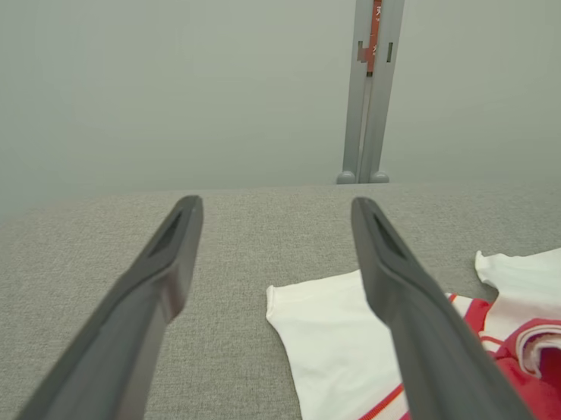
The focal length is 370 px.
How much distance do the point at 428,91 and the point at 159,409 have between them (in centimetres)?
68.9

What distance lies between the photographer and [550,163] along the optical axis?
2.624 feet

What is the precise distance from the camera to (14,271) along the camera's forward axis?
0.330 m

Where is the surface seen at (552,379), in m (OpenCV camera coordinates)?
(0.138, 0.086, 0.193)

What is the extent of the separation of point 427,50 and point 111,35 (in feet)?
1.844

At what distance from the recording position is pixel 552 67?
69.1 cm

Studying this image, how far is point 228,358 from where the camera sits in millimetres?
251

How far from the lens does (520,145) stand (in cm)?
77.2

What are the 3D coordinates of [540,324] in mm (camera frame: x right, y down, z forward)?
(139, 61, 203)

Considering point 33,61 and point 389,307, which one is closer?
point 389,307

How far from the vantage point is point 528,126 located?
75.1cm

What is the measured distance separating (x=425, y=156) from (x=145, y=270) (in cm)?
77.7

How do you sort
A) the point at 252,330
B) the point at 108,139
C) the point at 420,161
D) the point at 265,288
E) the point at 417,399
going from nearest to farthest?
the point at 417,399 → the point at 252,330 → the point at 265,288 → the point at 108,139 → the point at 420,161

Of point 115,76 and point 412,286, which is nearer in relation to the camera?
point 412,286

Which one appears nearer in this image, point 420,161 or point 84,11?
point 84,11

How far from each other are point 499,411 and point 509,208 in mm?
422

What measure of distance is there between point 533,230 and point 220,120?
53.3cm

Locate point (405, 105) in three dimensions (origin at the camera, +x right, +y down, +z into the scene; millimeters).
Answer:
(242, -202, 714)

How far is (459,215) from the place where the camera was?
402mm

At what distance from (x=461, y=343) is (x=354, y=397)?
176mm

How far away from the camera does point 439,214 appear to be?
405 millimetres

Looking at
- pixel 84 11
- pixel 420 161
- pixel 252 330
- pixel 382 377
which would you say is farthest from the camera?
pixel 420 161

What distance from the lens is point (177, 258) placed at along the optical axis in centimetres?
8.3
